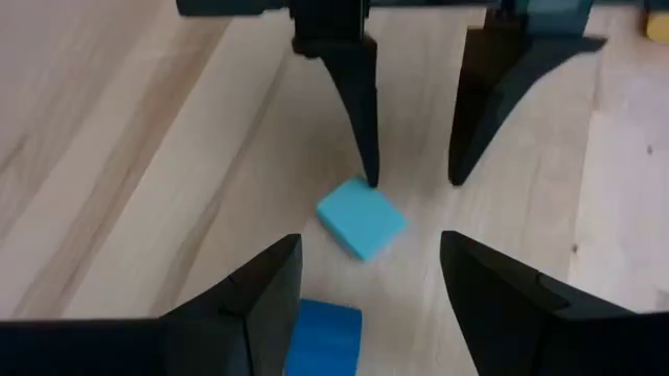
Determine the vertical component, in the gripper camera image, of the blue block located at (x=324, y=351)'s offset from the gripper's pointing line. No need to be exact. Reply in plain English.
The vertical component of the blue block located at (x=324, y=351)'s offset from the gripper axis, in the wrist image, is 0.06 meters down.

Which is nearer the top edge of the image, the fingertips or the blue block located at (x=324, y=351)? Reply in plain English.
The fingertips are nearer the top of the image than the blue block located at (x=324, y=351).

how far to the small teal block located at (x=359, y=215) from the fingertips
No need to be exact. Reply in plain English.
The small teal block located at (x=359, y=215) is located 0.06 meters from the end effector's fingertips.

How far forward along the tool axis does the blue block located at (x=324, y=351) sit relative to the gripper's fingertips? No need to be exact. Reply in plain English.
In the pointing direction, the distance still to close between the jaws and the blue block located at (x=324, y=351) is 0.02 meters.

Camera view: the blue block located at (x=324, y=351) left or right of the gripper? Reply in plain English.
Measured against the claw, the blue block located at (x=324, y=351) lies left.

